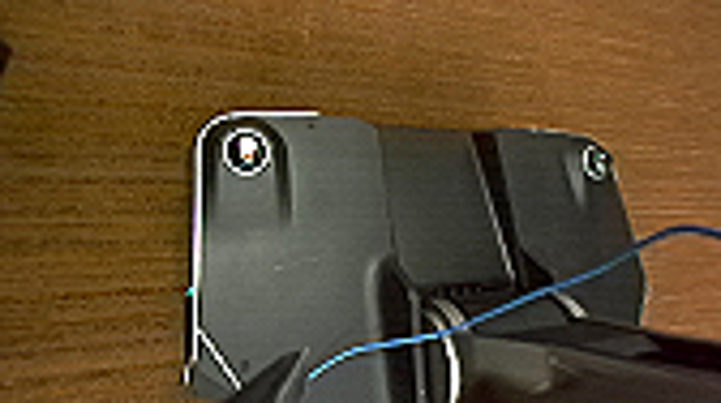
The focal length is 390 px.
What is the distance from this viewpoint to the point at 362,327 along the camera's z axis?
432 mm

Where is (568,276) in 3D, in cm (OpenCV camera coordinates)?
(29.2, 10.5, 54.6)

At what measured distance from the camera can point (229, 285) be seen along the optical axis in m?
0.415

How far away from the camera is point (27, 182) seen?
24.23 inches

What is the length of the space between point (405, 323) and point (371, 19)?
69.4cm

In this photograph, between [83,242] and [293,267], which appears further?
[83,242]

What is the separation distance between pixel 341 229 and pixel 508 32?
0.764 meters

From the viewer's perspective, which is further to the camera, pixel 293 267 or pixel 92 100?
pixel 92 100

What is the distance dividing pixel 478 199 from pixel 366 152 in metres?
0.196

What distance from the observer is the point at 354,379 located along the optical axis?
0.415 m

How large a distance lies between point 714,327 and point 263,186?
1.117m

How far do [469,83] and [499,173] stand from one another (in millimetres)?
375

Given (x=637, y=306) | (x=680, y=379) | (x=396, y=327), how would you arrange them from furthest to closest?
(x=637, y=306)
(x=396, y=327)
(x=680, y=379)

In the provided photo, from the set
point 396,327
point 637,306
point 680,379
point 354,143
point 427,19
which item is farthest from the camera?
point 427,19

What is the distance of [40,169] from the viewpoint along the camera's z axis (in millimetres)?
624

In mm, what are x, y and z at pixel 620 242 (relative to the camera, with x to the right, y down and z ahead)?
(407, 64, 610)

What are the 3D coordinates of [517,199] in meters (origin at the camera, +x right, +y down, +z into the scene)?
(0.226, -0.004, 0.562)

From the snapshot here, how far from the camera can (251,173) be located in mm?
446

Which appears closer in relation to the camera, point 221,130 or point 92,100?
point 221,130

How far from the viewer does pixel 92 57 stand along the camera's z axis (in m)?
0.676

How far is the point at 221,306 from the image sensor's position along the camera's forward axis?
40.8 cm

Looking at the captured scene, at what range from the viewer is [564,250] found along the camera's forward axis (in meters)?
0.566

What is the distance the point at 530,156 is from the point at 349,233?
0.319m
